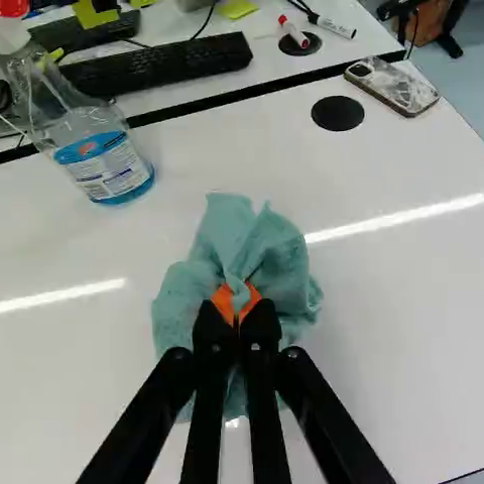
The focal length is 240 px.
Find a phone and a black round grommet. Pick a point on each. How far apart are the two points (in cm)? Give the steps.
Phone: pixel (392, 86), depth ≈ 42.7 cm
Black round grommet: pixel (337, 114), depth ≈ 42.3 cm
Difference across the image ≈ 11.7 cm
Depth difference = 42.7 − 42.3 = 0.4 cm
Total distance = √(difference across the image² + depth difference²) = √(11.7² + 0.4²) = 11.7 cm
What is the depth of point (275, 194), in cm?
37.1
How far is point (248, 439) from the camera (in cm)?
24.0
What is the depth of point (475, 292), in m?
0.28
